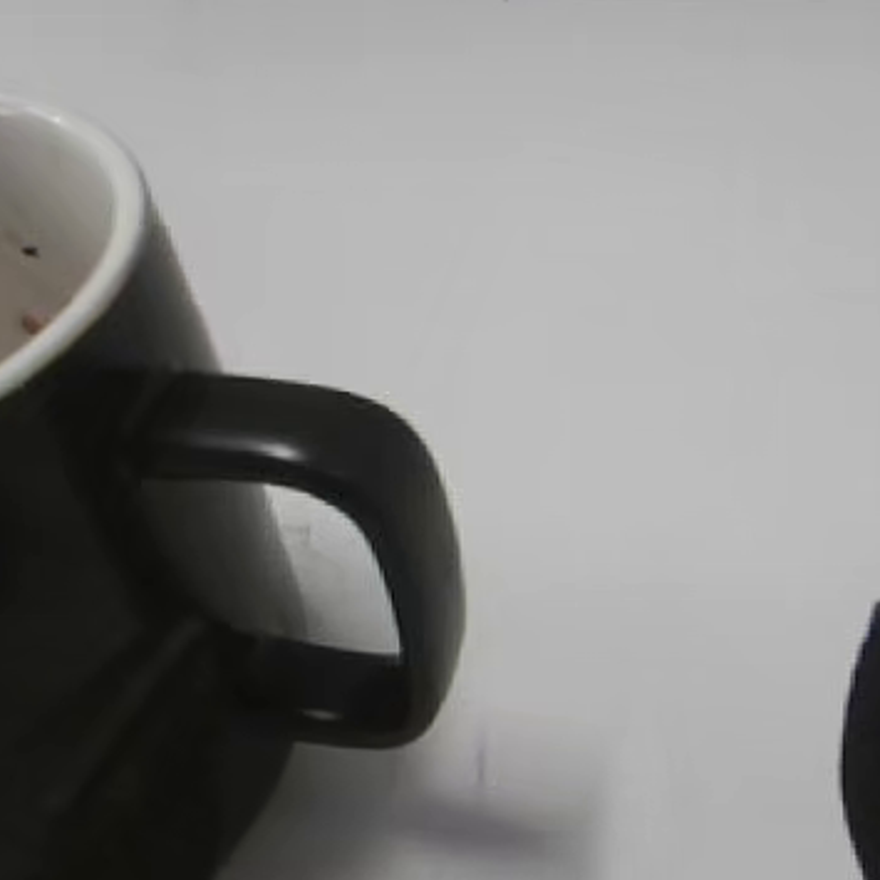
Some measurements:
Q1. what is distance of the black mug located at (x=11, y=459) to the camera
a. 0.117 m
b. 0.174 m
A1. a. 0.117 m

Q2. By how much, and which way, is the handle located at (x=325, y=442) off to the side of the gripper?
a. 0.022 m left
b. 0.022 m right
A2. a. 0.022 m left

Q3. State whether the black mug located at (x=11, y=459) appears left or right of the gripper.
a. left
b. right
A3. a. left

